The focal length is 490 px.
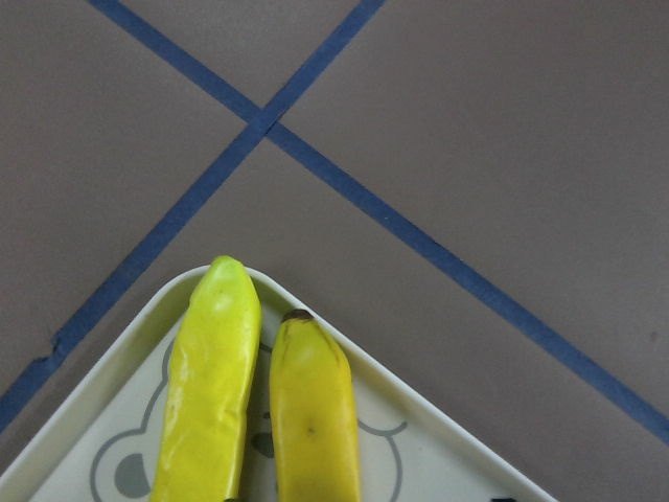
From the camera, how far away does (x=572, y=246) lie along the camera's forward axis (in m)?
0.229

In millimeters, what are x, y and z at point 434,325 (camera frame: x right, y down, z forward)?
(44, 32, 216)

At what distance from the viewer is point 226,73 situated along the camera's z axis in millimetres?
235

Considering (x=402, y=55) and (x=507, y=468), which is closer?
(x=507, y=468)

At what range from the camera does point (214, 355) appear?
0.173m

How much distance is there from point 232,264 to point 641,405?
189 mm

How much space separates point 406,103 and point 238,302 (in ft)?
0.425

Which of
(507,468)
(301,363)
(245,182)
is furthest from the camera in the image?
(245,182)

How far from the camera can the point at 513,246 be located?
0.227m

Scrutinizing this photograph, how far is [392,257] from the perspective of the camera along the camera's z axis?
221mm

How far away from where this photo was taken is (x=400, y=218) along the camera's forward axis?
0.227 m

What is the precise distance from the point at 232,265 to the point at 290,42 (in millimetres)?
123

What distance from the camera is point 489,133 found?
23.8 centimetres

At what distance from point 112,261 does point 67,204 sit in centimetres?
3.4

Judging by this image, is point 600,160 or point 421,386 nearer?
point 421,386

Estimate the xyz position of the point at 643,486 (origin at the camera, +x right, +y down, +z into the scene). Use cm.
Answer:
(13.3, 10.1, 20.8)

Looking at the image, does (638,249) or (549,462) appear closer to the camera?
(549,462)

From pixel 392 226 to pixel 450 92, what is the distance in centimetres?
7.6

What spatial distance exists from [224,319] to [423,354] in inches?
3.52

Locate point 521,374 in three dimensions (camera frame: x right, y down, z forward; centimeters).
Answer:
(8.2, 5.3, 21.4)

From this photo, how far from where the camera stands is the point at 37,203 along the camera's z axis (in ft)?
0.704

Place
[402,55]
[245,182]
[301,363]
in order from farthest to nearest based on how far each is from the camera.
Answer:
1. [402,55]
2. [245,182]
3. [301,363]

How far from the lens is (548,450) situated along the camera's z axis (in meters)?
0.208
